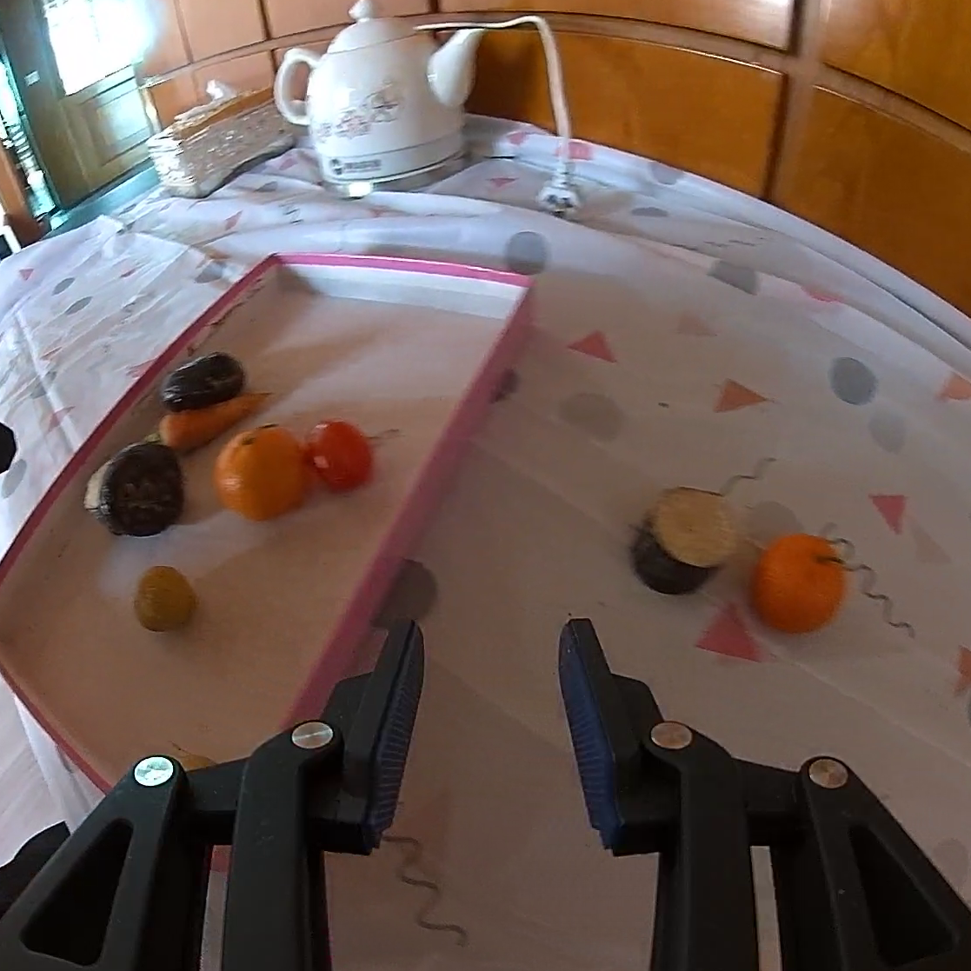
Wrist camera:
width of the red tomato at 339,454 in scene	2.6 cm
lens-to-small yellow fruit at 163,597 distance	17.8 cm
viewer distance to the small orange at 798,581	17.1 cm
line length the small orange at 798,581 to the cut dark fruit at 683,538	4.8 cm
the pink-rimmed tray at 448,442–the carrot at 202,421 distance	13.4 cm
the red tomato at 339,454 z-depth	21.3 cm
